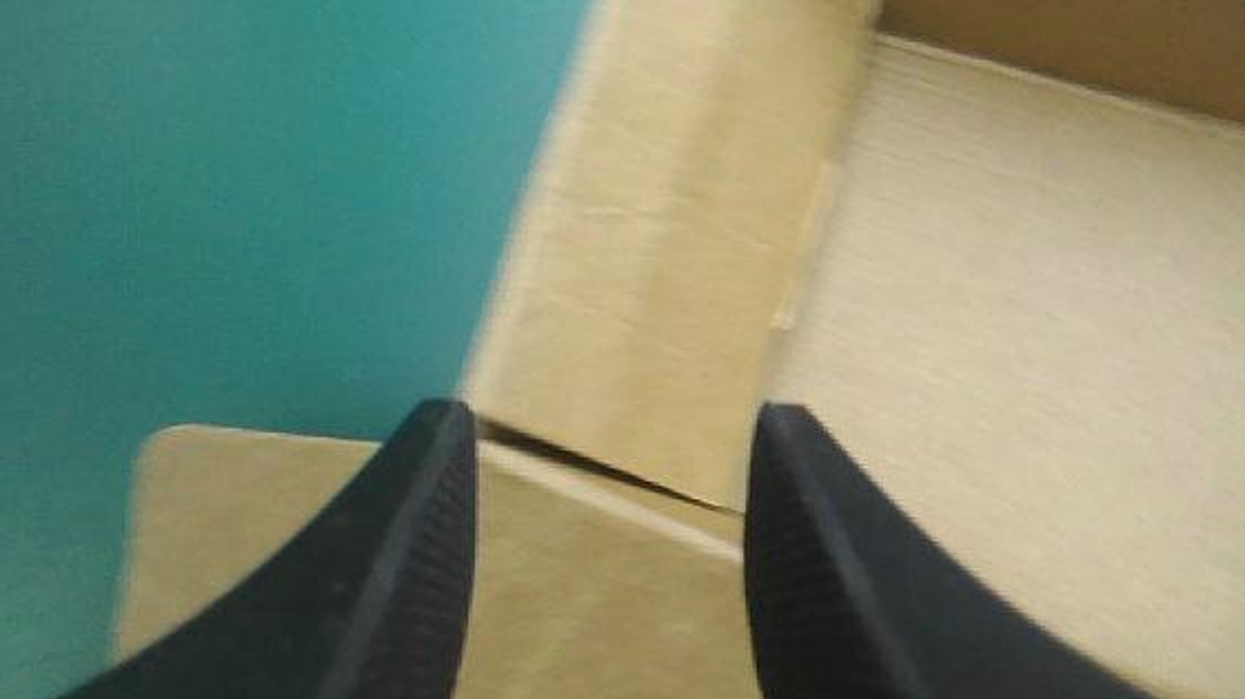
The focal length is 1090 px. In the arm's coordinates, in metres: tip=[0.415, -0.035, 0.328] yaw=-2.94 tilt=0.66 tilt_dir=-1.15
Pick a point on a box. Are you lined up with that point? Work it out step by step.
Box: pixel (924, 156)
Where the gripper would land if lowered straight down: (721, 498)
Offset right in the image ≈ 0.069 m
Offset up in the image ≈ 0.111 m
Image right, in the arm's axes = (cos(yaw), sin(yaw)) = (cos(-2.94), sin(-2.94)) = (-0.980, -0.200)
Image up, in the arm's axes = (-sin(yaw), cos(yaw)) = (0.200, -0.980)
Move = offset right · image right + offset up · image up = 0.069 · (-0.980, -0.200) + 0.111 · (0.200, -0.980) = (-0.045, -0.123) m
New position = tip + move = (0.415, -0.035) + (-0.045, -0.123) = (0.370, -0.158) m
Length of the move = √((-0.045)² + (-0.123)²) = 0.131 m
Lined up (within 0.02 m)? 0.131 ≥ 0.02, so no
